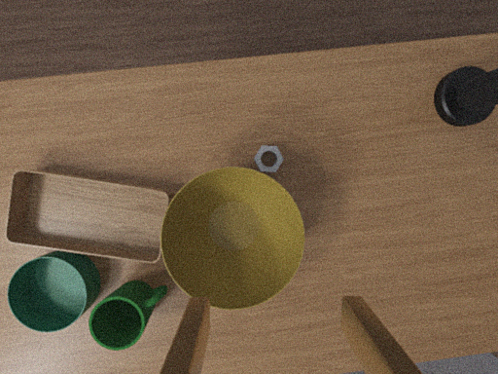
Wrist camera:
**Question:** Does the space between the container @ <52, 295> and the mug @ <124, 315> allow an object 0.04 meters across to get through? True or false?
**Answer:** False

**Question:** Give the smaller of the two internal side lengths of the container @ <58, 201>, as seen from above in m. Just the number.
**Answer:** 0.10

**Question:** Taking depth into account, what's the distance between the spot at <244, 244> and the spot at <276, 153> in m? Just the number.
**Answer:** 0.15

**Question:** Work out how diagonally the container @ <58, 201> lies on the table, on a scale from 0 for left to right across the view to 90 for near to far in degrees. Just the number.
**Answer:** 9

